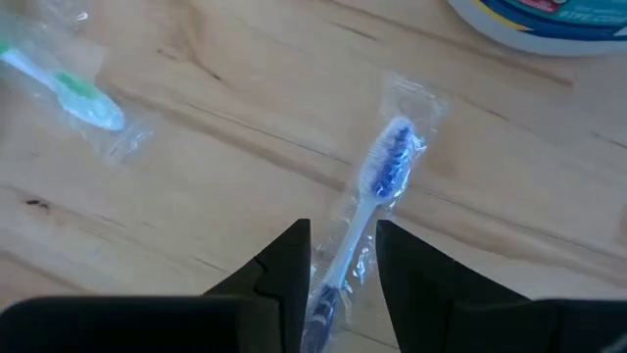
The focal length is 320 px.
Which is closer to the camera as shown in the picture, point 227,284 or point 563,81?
point 227,284

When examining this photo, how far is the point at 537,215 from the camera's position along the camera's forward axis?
11.5 centimetres

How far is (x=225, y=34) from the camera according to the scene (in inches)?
5.31

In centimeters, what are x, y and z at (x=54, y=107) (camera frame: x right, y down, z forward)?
(-11.5, -3.1, 14.0)

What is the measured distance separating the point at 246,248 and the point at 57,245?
0.083 meters

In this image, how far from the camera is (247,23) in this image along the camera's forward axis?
13.4cm

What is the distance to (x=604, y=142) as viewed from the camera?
11.5 cm

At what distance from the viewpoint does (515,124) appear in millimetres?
119

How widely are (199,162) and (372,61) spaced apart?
0.081 metres

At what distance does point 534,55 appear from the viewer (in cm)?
12.1

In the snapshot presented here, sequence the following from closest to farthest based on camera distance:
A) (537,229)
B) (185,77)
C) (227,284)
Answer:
(227,284)
(537,229)
(185,77)

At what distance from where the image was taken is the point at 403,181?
12.1cm

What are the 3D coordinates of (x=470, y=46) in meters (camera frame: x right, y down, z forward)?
(0.061, -0.051, 0.124)

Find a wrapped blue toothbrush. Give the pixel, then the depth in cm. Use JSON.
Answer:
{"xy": [377, 191], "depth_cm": 12.1}

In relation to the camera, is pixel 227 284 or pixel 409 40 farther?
pixel 409 40

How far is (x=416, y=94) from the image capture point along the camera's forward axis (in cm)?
12.4

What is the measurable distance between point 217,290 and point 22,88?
0.152m

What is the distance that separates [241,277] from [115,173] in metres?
0.100
